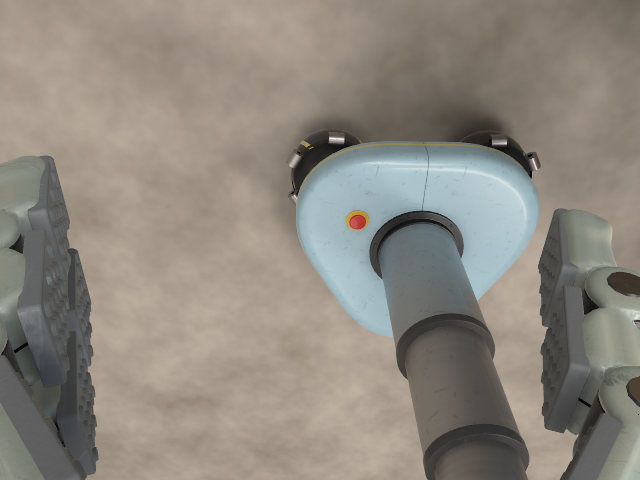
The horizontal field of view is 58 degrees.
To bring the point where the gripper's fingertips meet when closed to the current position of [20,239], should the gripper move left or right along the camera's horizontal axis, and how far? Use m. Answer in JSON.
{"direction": "left", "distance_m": 0.055}

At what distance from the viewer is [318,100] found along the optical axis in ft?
4.222

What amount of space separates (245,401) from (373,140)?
3.216 ft

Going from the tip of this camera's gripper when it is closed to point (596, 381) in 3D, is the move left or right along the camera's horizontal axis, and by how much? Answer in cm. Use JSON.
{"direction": "right", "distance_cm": 5.0}

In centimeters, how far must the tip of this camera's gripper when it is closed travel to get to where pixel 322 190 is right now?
98.2

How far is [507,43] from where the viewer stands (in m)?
1.226

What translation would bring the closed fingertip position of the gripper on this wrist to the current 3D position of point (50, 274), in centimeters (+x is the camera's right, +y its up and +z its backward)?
(-4.4, -0.7, 4.8)

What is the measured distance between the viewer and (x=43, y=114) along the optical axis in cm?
128.9

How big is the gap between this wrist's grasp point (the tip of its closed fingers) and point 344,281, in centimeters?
110.9

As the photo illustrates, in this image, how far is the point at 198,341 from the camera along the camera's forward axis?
5.566 feet

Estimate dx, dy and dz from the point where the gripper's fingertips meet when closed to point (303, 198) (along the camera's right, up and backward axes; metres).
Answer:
(-0.031, 0.082, -1.001)

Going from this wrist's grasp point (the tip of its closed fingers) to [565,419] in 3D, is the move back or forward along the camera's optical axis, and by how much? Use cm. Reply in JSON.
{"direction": "back", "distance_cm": 4.0}

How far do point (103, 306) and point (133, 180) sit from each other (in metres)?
0.428

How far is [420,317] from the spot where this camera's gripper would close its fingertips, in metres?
0.820

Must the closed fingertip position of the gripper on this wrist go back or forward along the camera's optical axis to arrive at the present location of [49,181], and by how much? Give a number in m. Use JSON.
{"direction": "back", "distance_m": 0.023}

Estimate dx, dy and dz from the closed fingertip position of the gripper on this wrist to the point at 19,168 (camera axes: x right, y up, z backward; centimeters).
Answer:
(-6.2, 1.4, 2.3)

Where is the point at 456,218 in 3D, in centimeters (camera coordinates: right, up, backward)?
(27.7, 4.4, -116.5)

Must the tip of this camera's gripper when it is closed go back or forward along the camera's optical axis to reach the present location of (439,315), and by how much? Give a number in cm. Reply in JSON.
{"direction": "forward", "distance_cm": 77.6}

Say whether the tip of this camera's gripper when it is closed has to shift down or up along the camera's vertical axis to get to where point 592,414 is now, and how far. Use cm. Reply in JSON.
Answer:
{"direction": "down", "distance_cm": 3.1}

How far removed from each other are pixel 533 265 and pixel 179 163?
97.3 centimetres
